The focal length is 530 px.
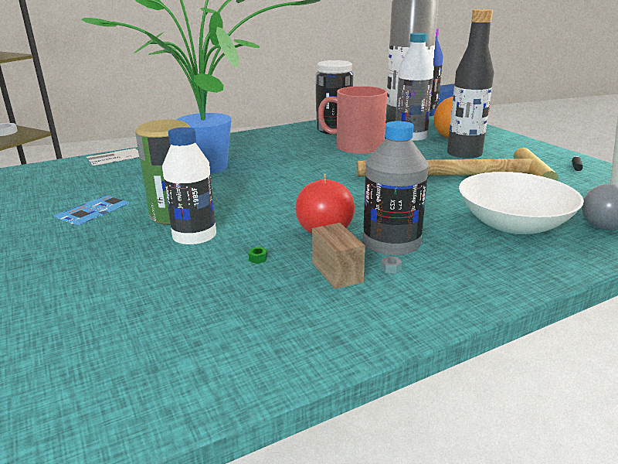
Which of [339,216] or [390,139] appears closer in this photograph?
[390,139]

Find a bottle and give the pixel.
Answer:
[472, 91]

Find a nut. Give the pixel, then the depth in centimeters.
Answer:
(257, 254), 58.3 centimeters

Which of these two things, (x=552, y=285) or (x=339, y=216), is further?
(x=339, y=216)

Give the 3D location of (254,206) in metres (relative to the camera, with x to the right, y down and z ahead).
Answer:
(-0.075, -0.035, 0.725)

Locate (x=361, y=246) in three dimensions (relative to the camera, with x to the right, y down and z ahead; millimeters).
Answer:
(52, 14, 528)

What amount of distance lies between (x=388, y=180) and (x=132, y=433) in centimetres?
34.5

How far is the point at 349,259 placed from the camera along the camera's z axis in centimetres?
52.9

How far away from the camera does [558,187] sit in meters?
0.68

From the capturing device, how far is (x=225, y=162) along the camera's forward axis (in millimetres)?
852

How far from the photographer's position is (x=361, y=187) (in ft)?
2.57

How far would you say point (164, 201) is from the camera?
2.157 ft

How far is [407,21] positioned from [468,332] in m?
0.70

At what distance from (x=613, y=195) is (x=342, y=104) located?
17.75 inches

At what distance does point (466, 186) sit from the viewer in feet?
2.26

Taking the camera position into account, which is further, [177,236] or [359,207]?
[359,207]

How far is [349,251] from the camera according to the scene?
1.722 ft

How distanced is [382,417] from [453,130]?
35.56 inches

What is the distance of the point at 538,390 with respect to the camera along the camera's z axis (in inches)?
61.18

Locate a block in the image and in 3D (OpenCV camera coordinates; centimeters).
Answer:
[338,255], at (3.0, 2.3, 52.2)
